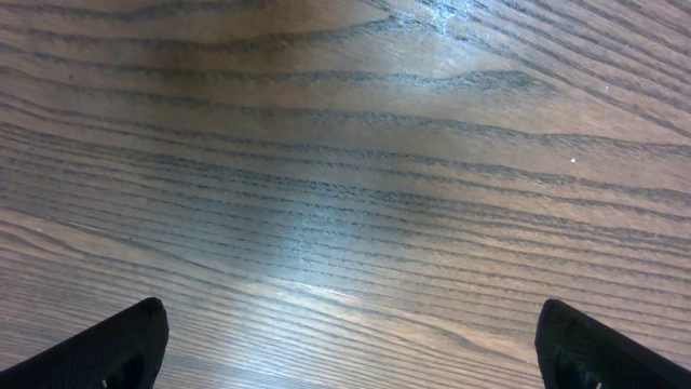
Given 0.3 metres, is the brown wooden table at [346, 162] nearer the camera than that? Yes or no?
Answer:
yes
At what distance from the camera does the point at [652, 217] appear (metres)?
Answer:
0.15 metres
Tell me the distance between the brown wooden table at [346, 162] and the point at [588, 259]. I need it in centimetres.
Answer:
13 centimetres
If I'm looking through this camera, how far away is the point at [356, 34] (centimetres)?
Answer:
12 centimetres
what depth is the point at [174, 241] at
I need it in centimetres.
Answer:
15 centimetres
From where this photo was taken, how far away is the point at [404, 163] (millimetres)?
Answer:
139 millimetres
